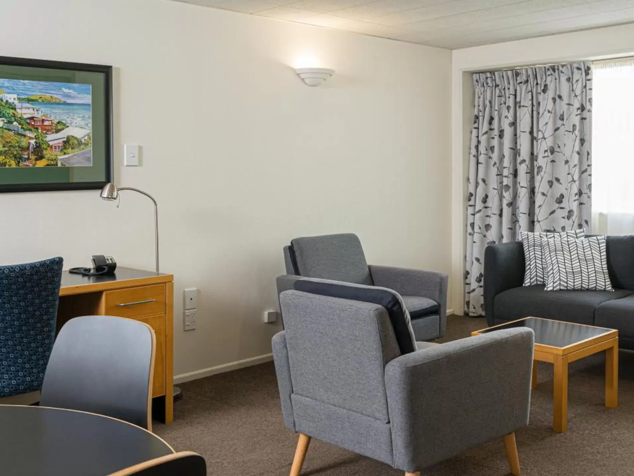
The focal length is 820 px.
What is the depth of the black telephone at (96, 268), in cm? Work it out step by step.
Edges: (68, 269), (116, 267)
Actual size across the line of sight: about 25.0 cm
Apparent size = sqrt((116 - 68)^2 + (269 - 267)^2) = 48 px
Depth = focal length * actual size / apparent size = 820 * 25.0 / 48 = 427.1 cm
